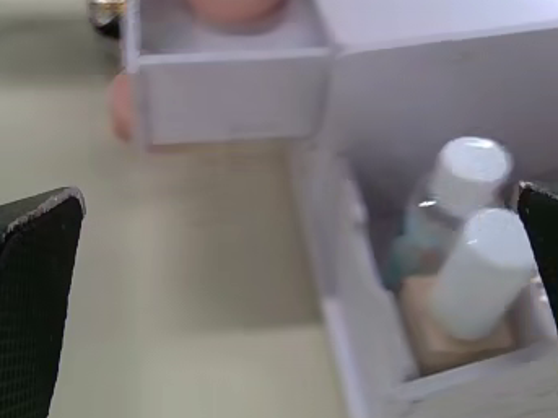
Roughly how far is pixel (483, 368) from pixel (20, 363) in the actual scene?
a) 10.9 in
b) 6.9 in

b) 6.9 in

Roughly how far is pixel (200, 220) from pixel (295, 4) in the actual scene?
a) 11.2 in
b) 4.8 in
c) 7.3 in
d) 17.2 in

b) 4.8 in

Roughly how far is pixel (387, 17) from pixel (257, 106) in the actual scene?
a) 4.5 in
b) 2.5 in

b) 2.5 in

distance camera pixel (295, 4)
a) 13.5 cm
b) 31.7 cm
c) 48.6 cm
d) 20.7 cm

b) 31.7 cm

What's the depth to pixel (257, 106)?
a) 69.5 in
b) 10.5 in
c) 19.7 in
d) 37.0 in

b) 10.5 in

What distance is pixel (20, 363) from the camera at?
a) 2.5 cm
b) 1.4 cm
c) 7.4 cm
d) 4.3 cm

c) 7.4 cm

